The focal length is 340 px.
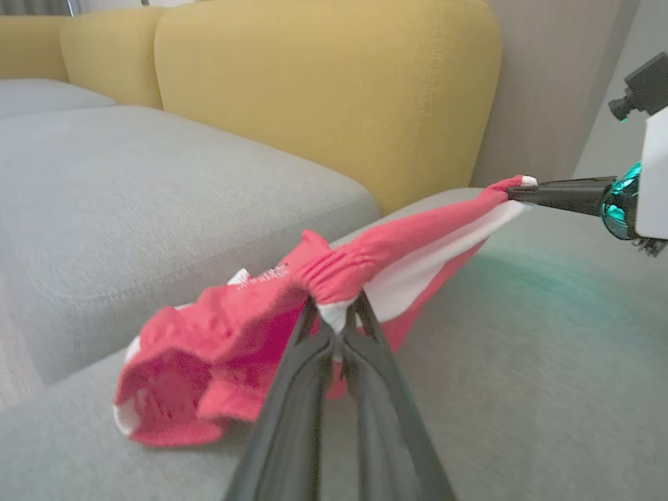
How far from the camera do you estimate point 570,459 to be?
177 millimetres

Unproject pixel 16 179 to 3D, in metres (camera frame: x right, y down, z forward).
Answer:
(-0.555, -0.124, 0.582)

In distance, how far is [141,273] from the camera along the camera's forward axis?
0.392m

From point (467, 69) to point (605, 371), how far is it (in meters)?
0.589

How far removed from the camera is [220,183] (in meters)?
0.562

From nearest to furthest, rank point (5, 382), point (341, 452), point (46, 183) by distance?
point (341, 452) → point (46, 183) → point (5, 382)

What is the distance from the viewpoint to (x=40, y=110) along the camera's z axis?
1127 millimetres

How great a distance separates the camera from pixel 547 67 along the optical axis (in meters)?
0.715

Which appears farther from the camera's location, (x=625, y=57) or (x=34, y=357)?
(x=625, y=57)

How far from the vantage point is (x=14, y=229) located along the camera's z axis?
0.458m

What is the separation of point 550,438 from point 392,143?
578 mm

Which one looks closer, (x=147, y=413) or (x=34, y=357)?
(x=147, y=413)

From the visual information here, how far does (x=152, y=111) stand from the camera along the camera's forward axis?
1.124 metres

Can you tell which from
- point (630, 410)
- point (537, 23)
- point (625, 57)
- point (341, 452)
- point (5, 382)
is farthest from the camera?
point (625, 57)

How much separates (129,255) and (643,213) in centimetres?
48.3

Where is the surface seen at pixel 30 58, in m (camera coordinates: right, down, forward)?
(-1.657, -1.053, 1.824)

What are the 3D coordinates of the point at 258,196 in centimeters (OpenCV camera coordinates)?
(-11.9, -8.5, 54.7)

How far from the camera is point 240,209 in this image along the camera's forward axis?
1.676 ft

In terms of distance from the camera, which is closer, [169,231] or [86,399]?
[86,399]

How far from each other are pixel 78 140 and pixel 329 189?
1.886 ft

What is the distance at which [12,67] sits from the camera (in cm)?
179.4

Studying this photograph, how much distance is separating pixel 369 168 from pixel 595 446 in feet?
1.996

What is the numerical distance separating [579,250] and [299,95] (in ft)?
2.132
